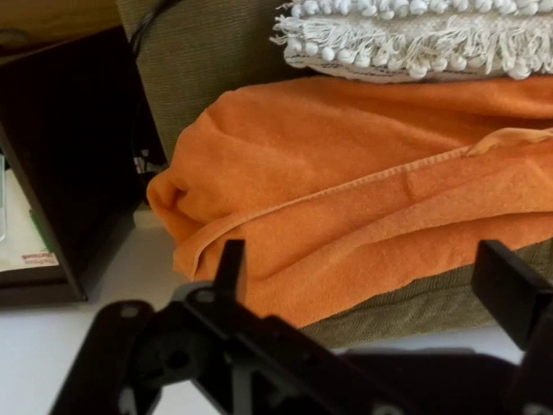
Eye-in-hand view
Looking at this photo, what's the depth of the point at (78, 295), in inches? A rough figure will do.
30

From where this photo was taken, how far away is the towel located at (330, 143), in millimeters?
461

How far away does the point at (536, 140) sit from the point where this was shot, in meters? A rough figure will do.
0.42

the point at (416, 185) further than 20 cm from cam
yes

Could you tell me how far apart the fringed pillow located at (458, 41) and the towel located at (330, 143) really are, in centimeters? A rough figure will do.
15

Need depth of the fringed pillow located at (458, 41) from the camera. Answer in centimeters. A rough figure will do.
40

